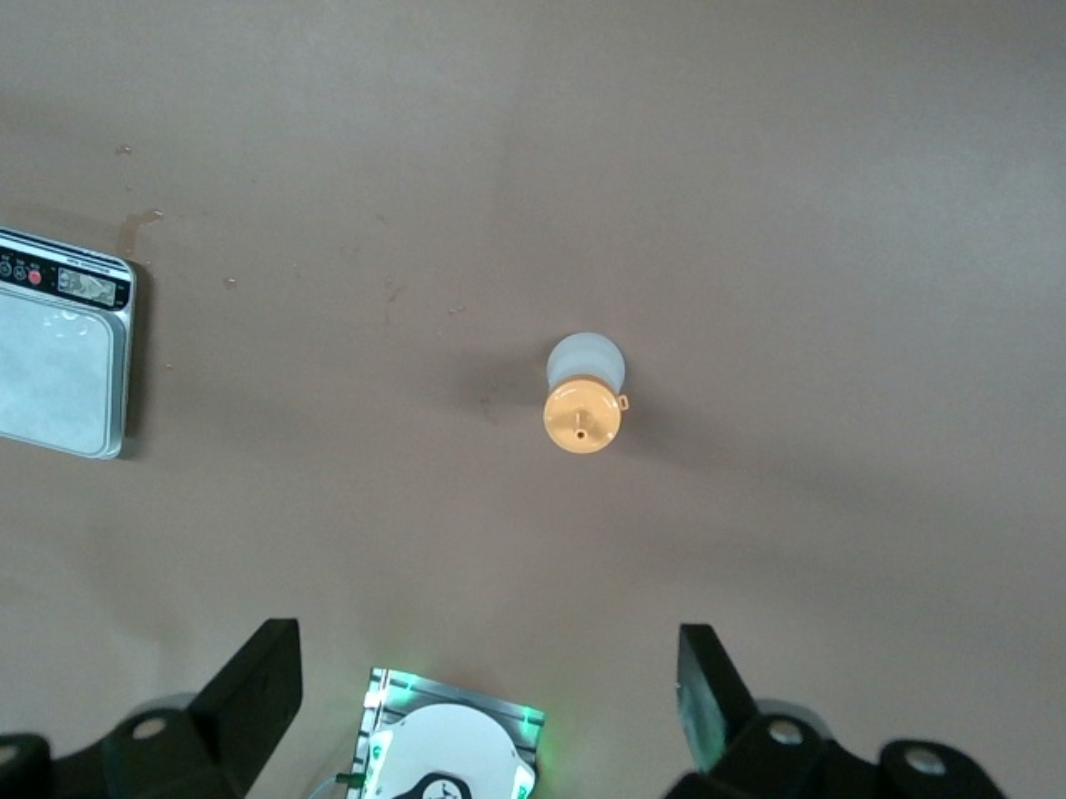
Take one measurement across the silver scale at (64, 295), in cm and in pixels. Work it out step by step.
Physical span ≈ 19.5 cm
Opposite edges: (56, 448), (68, 245)
Span in the image = √((68 − 56)² + (448 − 245)²) = 203 px
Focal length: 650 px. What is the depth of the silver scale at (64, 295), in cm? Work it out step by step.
Depth = focal length × physical span ÷ span in the image = 650 × 19.5 ÷ 203 = 62.4 cm
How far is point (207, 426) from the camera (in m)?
0.643
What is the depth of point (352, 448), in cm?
63.5
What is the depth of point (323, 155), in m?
0.564
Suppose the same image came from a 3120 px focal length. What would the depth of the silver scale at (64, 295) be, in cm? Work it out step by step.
Depth = focal length × physical span ÷ span in the image = 3120 × 19.5 ÷ 203 = 299.7 cm
